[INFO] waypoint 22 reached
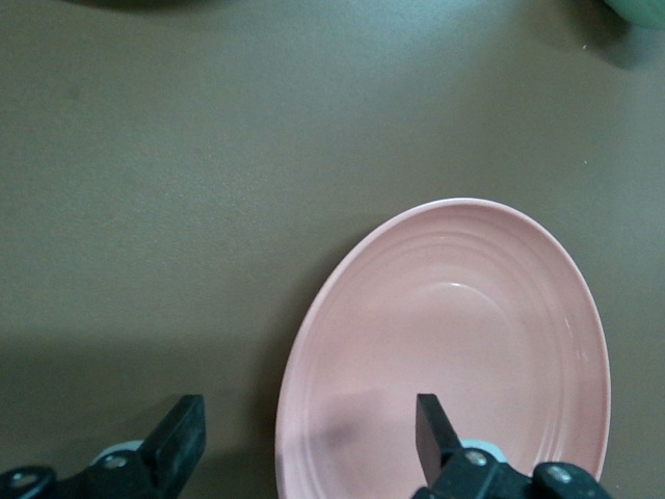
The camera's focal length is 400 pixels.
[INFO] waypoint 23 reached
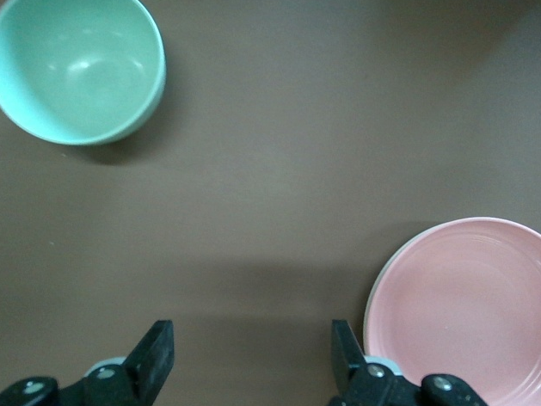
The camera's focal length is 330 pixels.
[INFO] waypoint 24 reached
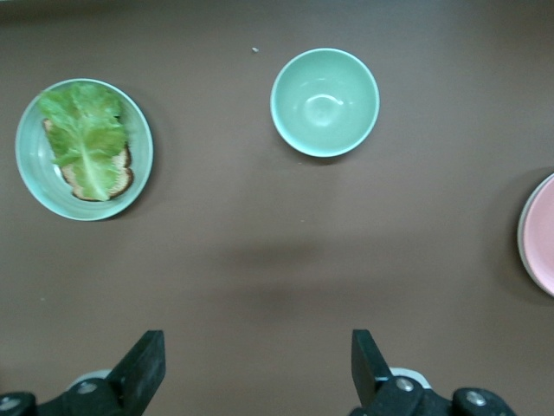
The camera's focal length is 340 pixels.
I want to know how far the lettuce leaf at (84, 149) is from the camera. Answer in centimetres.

45.6

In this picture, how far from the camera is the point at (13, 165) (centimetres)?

50.4

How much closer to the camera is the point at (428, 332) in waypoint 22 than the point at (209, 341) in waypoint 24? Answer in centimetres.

29.8

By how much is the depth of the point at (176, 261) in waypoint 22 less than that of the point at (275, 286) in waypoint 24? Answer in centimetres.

33.3

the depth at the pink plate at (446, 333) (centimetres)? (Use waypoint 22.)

20.8

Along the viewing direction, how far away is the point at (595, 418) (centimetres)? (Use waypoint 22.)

22.6

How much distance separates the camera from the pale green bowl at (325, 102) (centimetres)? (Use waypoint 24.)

45.5

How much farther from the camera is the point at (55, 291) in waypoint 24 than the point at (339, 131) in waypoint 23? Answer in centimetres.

19.7

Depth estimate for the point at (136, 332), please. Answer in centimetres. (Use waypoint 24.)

50.8

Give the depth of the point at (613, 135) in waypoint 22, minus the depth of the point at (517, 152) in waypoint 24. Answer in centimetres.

-17.3

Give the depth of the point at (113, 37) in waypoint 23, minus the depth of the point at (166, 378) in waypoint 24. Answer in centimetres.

-21.9

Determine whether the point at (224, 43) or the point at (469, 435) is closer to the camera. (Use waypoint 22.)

point at (224, 43)

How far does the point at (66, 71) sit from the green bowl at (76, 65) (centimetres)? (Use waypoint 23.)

1.0

